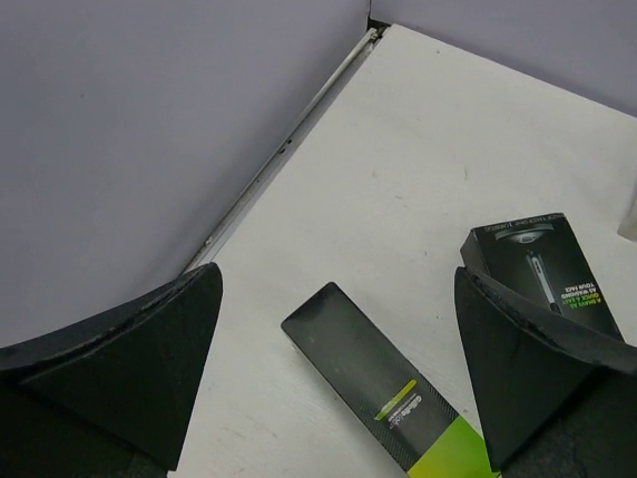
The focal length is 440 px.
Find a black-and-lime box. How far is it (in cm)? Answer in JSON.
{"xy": [421, 431], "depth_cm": 30.0}
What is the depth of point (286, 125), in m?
0.575
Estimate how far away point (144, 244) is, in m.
0.432
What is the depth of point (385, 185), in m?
0.506
